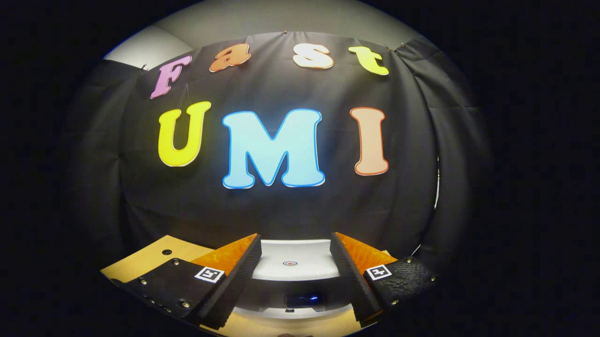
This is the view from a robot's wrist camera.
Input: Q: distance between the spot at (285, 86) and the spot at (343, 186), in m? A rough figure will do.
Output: Roughly 0.47 meters.
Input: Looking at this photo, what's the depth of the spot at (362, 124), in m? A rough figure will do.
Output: Close to 0.50 meters.
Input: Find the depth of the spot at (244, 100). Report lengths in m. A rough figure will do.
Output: About 0.47 meters from the camera.
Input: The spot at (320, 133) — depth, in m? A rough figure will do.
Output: About 0.49 meters.
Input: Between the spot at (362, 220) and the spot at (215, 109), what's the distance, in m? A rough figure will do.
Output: Best guess: 0.76 meters.
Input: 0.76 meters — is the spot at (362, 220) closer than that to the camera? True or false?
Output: true
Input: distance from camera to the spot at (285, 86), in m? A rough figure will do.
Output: 0.48 meters or so.
